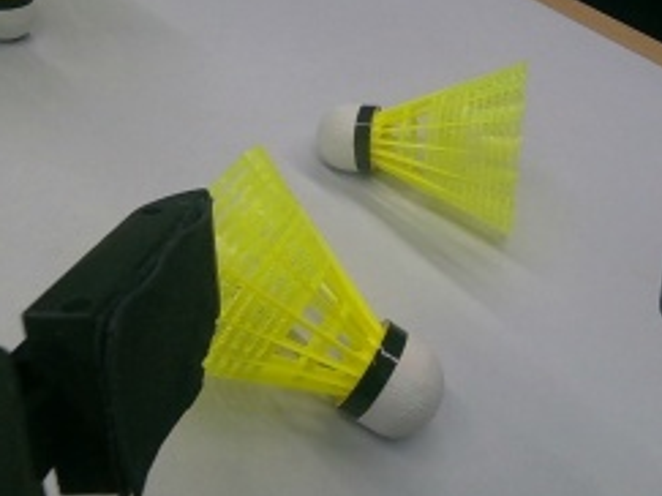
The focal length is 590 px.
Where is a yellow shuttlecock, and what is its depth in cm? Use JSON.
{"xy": [303, 339], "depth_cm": 14.9}
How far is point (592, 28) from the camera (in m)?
0.458
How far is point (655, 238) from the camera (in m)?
0.255
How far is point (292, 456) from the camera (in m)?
0.155
